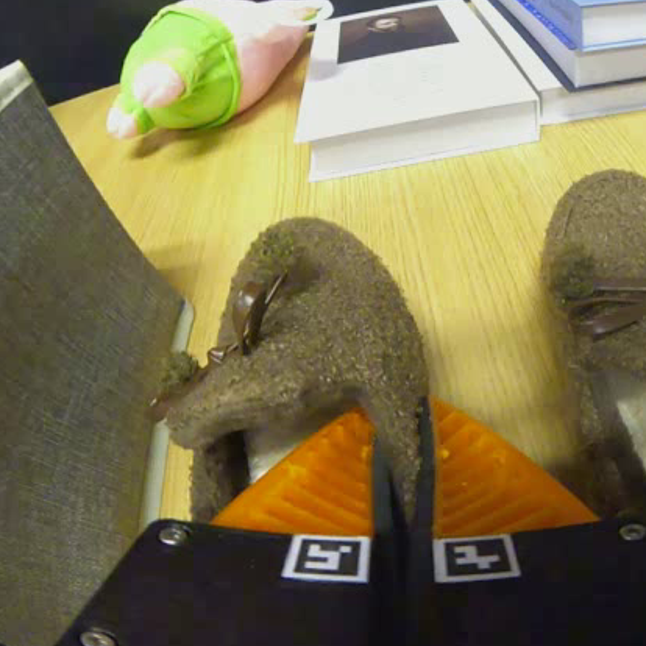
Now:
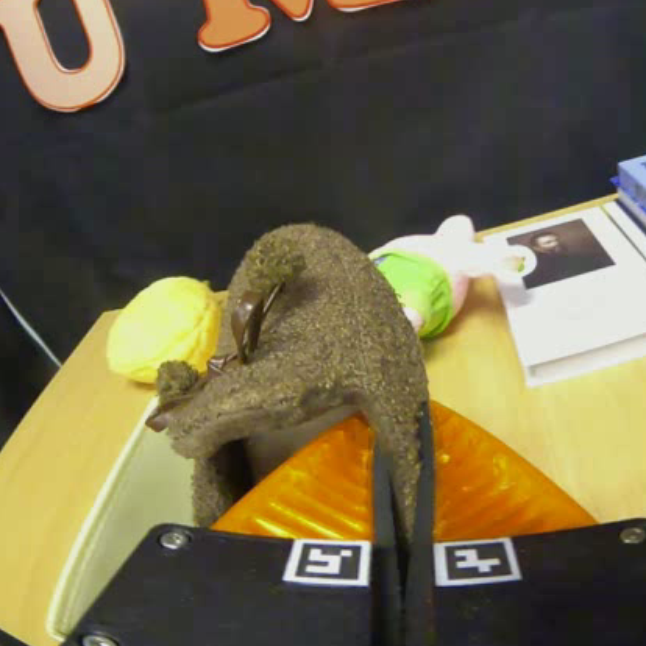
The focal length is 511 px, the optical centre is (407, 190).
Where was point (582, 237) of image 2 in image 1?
[429, 19]
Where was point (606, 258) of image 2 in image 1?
[449, 35]
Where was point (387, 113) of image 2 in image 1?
out of view
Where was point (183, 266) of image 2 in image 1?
hidden
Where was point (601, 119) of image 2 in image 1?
out of view
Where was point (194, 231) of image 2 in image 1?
[39, 56]
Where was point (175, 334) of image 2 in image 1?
out of view
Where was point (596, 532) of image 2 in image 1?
on the gripper
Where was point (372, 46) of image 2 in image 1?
out of view
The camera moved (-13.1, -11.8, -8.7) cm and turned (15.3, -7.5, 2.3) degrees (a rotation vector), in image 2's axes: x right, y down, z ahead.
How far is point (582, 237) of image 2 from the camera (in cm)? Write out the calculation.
Same point in image 1: (429, 19)
Lens distortion: too large to triangulate
Depth by eye ≈ 57.8 cm
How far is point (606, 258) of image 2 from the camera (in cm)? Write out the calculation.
Same point in image 1: (449, 35)
Lens distortion: too large to triangulate
Depth by eye ≈ 53.0 cm
